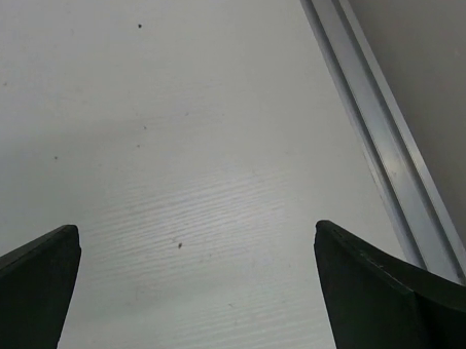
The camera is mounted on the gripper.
Query: the depth at the grey metal rail at (363,124)? Give it in centimetres. A rough figure will do. Don't use digits.
Result: thirty-seven centimetres
Query: How far do I need to slide sideways to line up with the grey metal rail at (363,124)? Give it in centimetres. A rough figure will do. Don't use digits.
Result: right: fifteen centimetres
